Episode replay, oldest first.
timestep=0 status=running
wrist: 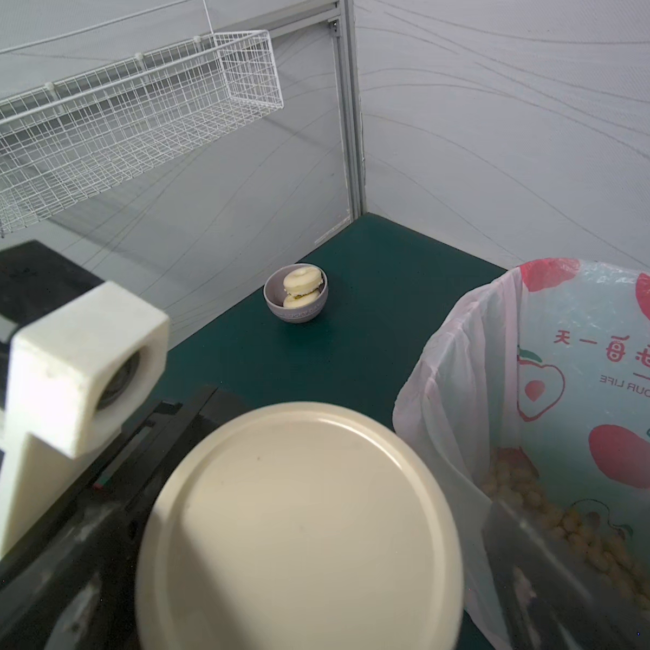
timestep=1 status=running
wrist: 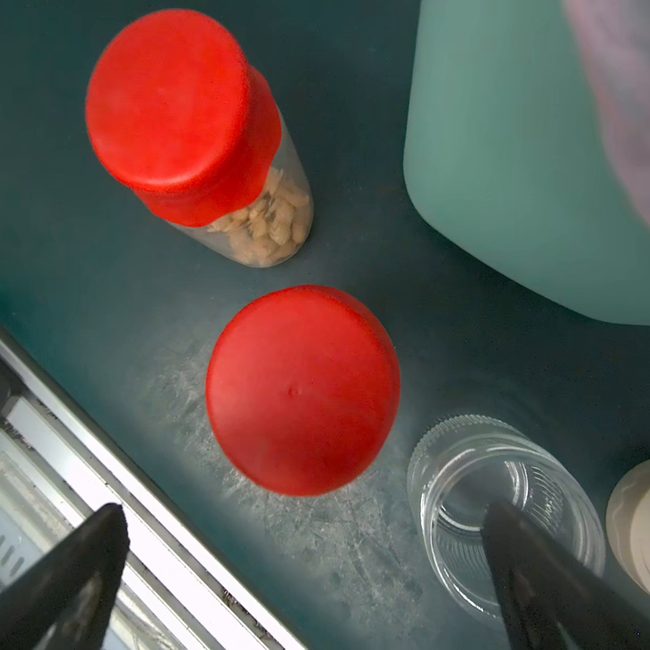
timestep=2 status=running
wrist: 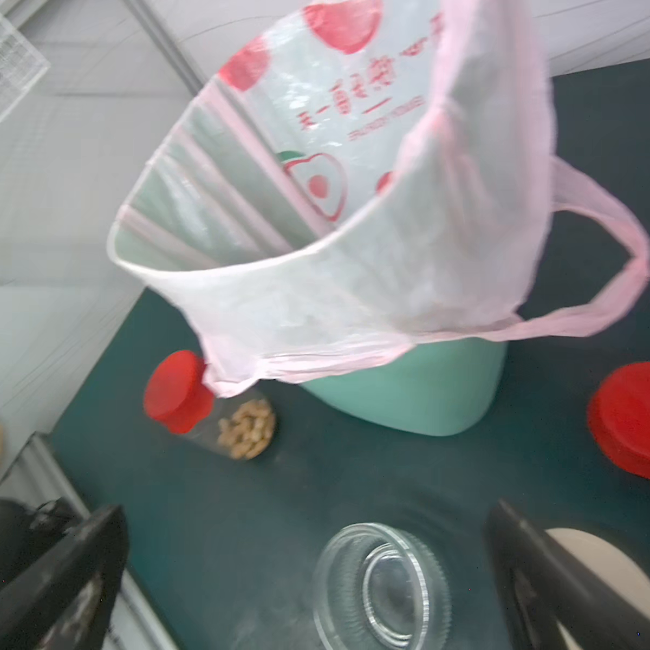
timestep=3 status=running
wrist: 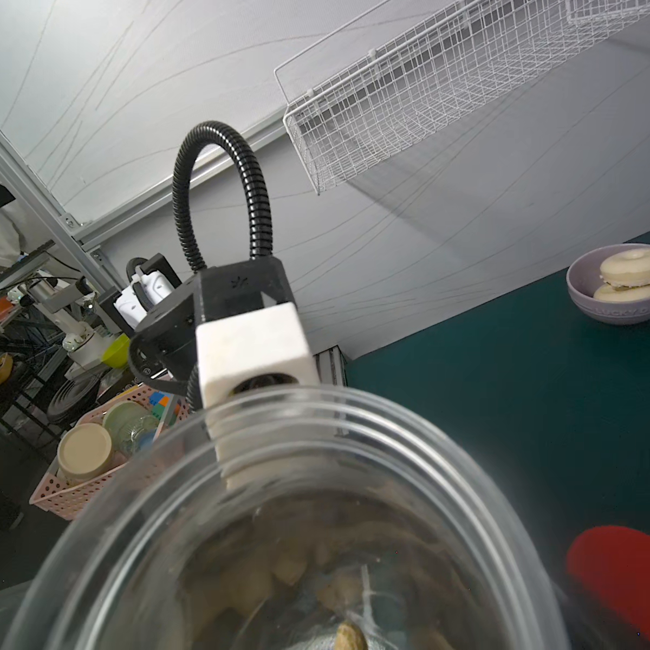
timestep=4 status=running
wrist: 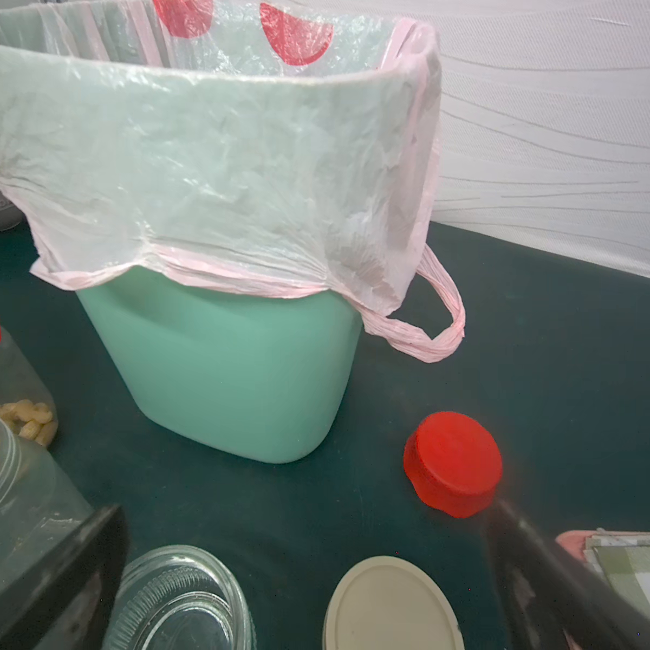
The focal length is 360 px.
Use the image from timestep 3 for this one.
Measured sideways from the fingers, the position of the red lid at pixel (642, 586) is 20 centimeters to the right.
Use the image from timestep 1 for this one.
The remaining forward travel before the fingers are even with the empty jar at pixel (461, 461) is 7 centimeters.
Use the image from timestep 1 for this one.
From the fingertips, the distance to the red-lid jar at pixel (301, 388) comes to 4 centimeters.
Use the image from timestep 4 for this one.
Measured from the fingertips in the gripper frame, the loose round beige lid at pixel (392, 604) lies 5 centimeters to the right, 16 centimeters down and 7 centimeters forward.
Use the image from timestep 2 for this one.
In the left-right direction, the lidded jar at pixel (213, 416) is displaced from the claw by 9 centimeters to the left.
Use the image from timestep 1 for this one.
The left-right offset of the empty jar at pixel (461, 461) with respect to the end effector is 8 centimeters to the right.
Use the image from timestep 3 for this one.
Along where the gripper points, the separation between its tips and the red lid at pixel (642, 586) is 7 centimeters.
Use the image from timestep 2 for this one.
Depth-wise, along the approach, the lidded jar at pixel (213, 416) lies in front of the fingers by 21 centimeters.
